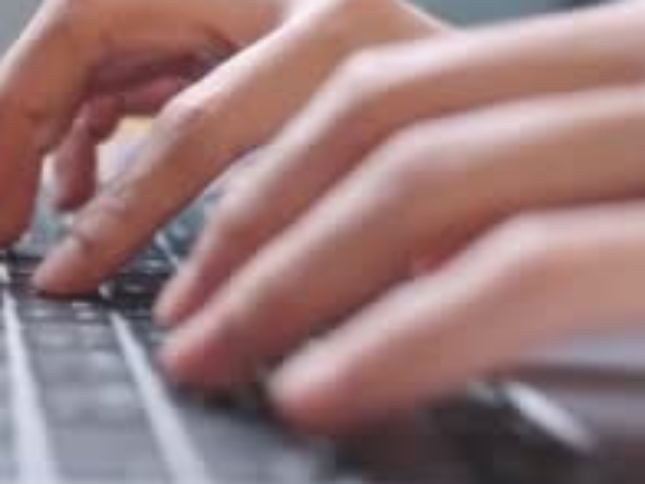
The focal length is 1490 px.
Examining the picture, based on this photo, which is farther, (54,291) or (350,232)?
(54,291)

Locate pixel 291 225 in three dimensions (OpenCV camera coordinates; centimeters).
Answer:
(-1, 0, 33)

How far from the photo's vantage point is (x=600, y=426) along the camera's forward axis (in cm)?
31

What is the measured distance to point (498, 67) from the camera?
0.32 m

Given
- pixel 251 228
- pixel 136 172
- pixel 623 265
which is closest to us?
pixel 623 265

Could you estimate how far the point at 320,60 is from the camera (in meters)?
0.40

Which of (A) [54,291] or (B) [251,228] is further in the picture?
(A) [54,291]

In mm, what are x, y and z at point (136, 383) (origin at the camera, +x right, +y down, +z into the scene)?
(-38, 29, 301)

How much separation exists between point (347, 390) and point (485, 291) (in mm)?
30

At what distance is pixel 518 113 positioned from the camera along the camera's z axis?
11.8 inches

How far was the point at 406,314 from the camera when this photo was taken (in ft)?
0.88

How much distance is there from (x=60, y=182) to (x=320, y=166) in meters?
0.23

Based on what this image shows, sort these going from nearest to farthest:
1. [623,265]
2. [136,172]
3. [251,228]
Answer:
[623,265], [251,228], [136,172]

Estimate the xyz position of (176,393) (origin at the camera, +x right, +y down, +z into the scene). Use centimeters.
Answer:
(-3, 3, 30)

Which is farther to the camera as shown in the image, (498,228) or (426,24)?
(426,24)

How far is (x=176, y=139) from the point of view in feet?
1.27

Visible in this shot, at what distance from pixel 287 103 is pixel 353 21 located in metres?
0.03

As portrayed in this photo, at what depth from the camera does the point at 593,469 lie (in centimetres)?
27

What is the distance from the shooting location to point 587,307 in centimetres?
27

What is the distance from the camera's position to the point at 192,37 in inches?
20.1

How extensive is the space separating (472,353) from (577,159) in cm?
5

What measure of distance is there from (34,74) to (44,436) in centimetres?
25

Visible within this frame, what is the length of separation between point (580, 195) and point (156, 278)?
17 cm
